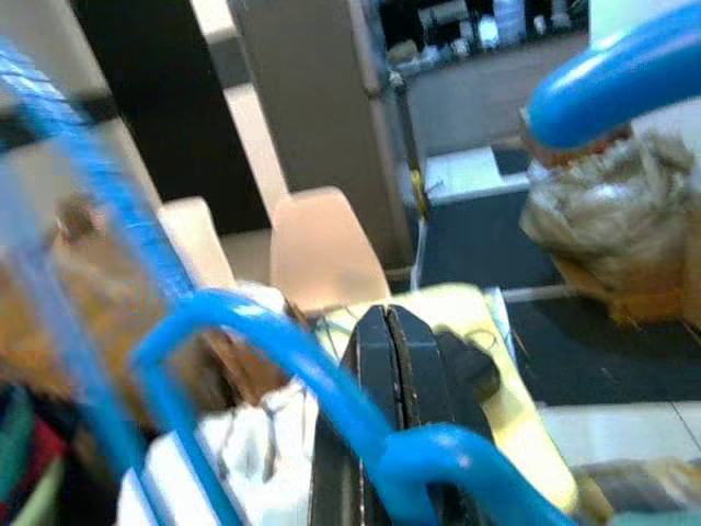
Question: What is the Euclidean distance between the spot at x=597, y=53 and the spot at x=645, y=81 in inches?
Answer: ~0.4 inches

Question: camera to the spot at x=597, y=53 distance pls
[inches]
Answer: ~2.9 inches

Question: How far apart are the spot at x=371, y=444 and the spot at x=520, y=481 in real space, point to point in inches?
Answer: ~0.8 inches

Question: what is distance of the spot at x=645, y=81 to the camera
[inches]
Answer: ~2.8 inches

